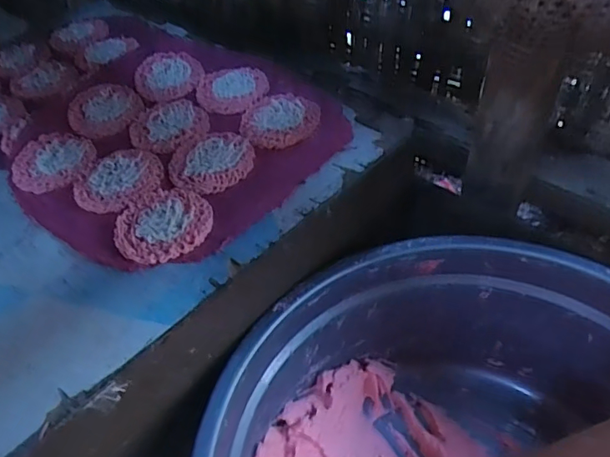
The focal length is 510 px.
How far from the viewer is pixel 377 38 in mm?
719

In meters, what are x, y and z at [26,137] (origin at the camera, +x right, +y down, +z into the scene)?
(-0.285, -0.093, 0.509)

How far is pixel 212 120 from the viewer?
522 mm

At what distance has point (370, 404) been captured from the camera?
0.56m

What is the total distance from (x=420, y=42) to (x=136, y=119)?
38.3cm

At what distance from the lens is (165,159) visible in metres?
0.48

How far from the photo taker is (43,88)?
57.7 cm

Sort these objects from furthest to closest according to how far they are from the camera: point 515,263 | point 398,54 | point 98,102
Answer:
1. point 398,54
2. point 98,102
3. point 515,263

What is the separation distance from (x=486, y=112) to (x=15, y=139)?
18.64 inches

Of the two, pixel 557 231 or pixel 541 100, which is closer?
pixel 541 100

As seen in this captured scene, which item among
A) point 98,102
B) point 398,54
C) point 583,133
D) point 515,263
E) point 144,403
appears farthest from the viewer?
point 398,54

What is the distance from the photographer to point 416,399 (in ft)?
1.83

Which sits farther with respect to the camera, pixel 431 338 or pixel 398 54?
pixel 398 54

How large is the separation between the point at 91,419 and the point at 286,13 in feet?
2.13

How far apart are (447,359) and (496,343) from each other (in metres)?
0.06

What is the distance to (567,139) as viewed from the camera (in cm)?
61.8

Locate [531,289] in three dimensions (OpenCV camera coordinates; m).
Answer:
(0.207, 0.056, 0.482)

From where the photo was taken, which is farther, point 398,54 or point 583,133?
point 398,54

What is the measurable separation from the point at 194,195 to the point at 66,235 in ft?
0.39

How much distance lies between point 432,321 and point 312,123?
9.44 inches

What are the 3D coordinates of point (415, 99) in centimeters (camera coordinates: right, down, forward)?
(14.6, -17.0, 68.5)

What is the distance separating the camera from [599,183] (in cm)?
55.0

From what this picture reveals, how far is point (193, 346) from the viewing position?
38.4 cm
